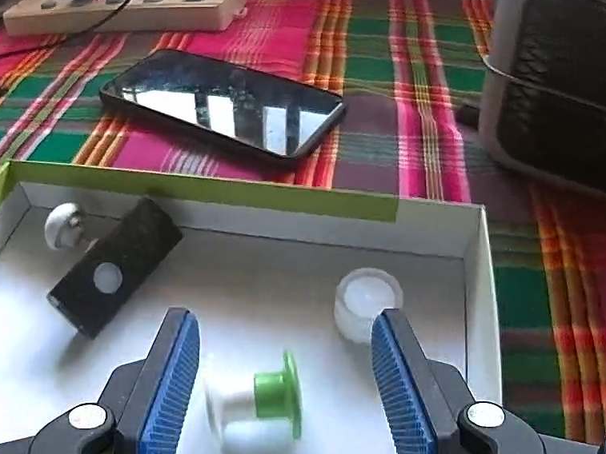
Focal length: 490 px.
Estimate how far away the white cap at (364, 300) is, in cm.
19.7
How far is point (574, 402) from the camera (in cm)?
16.6
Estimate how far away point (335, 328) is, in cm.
20.1
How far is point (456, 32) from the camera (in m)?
0.40
